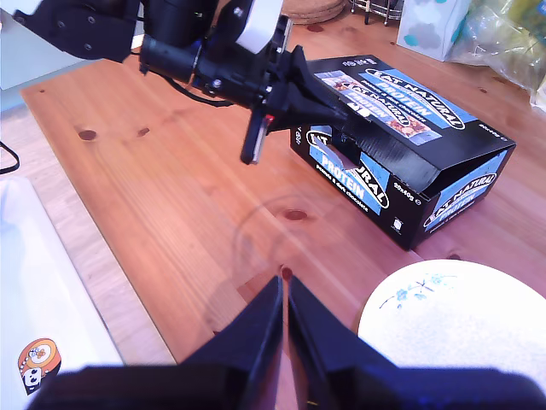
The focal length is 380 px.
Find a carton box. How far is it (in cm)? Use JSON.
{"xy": [425, 160], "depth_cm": 37.5}
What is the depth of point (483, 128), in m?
0.429
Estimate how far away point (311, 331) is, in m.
0.092
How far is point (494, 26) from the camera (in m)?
0.622
